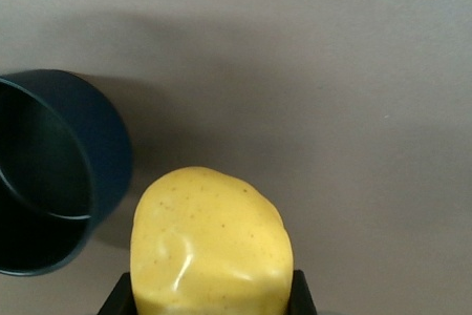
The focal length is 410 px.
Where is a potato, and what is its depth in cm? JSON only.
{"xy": [211, 277], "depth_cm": 12.0}
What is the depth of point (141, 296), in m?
0.13
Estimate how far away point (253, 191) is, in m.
0.14
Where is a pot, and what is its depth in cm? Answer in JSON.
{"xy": [11, 166], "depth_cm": 40.8}
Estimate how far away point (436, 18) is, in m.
0.30
